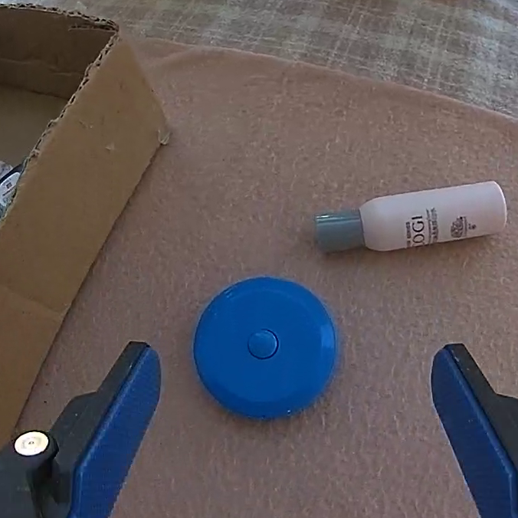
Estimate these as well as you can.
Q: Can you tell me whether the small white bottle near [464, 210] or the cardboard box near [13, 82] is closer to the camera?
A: the small white bottle
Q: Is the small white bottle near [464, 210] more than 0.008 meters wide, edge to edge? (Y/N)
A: Y
